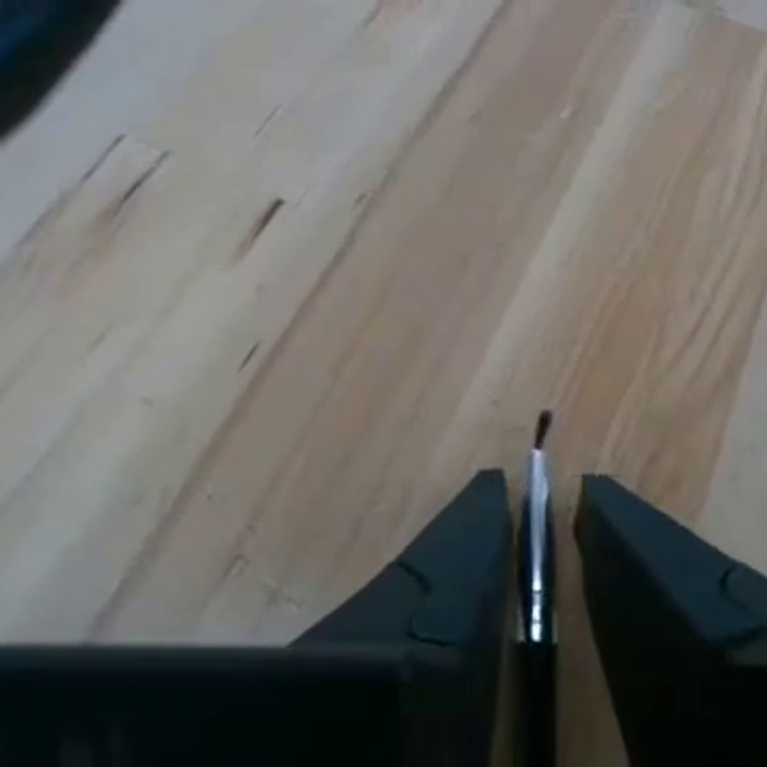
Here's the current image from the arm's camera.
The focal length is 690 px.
how far r the fingers from the slim makeup brush located at 540,523
I need it in cm. roughly 2.7 centimeters
